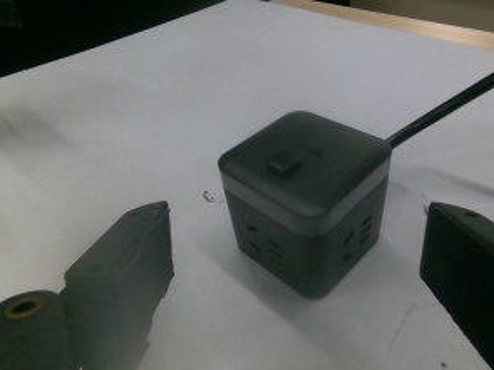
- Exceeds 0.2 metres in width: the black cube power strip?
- Nope
